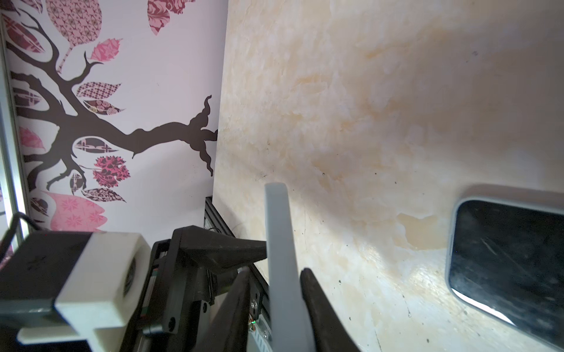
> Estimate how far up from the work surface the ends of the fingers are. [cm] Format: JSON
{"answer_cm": 15.0}
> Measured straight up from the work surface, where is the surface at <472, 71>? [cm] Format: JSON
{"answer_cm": 0.0}
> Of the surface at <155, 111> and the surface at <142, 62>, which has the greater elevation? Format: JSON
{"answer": "surface at <142, 62>"}
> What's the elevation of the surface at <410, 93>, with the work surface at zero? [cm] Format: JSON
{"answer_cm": 0.0}
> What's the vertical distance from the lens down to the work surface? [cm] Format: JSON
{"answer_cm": 20.3}
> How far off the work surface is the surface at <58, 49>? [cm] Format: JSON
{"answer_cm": 34.8}
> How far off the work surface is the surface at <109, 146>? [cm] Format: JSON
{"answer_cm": 26.5}
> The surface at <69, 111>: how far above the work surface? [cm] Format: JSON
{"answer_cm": 33.7}
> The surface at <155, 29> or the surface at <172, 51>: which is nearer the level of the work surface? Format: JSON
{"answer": "surface at <172, 51>"}
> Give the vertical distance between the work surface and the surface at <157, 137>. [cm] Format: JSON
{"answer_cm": 15.3}
